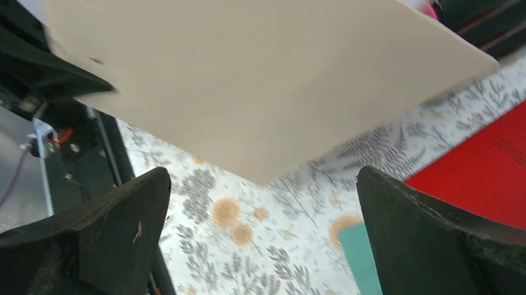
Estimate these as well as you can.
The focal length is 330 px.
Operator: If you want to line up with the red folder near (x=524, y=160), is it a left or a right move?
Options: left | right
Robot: right
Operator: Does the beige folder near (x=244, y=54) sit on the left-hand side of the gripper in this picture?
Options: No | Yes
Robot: Yes
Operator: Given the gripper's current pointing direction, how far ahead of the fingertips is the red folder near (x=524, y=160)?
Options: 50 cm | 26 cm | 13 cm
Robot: 13 cm
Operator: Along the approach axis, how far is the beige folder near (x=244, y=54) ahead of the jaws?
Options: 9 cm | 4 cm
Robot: 9 cm
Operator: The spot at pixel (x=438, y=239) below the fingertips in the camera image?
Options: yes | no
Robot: yes
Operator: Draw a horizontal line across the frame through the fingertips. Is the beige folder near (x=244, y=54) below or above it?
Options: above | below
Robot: above
